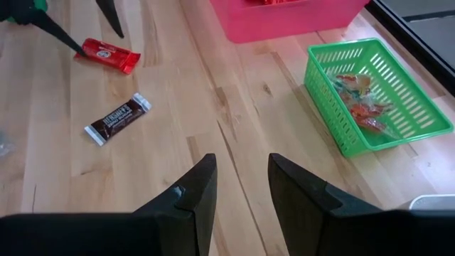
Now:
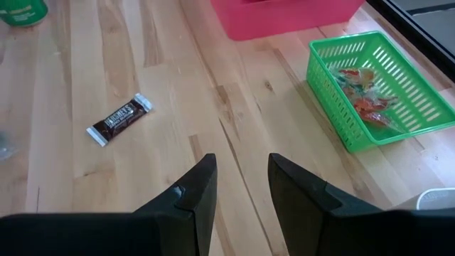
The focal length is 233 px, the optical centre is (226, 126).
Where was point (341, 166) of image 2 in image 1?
[336, 170]
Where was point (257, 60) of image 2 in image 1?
[255, 63]
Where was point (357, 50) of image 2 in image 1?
[355, 56]
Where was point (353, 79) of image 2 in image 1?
[350, 84]
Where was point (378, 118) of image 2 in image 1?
[373, 124]
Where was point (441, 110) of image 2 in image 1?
[434, 117]
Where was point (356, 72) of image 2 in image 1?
[353, 78]
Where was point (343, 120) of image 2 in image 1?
[340, 125]
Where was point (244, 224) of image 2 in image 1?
[239, 226]
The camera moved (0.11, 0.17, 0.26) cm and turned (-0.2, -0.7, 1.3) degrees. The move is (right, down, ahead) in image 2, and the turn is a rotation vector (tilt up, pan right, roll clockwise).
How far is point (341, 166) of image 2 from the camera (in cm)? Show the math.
Match in image 1: (336, 170)
Lens distortion: small
Corrected for the turn = (336, 170) rotated by (0.2, 0.7, -1.3) degrees = (340, 167)
Parallax in x = 340 - 341 = -1 px, too small to triangulate
Depth by eye ~ 27.1 cm
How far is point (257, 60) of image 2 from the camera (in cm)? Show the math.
Match in image 1: (255, 63)
Lens distortion: small
Corrected for the turn = (255, 63) rotated by (0.2, 0.7, -1.3) degrees = (256, 61)
Parallax in x = 256 - 257 = -1 px, too small to triangulate
Depth by eye ~ 35.3 cm
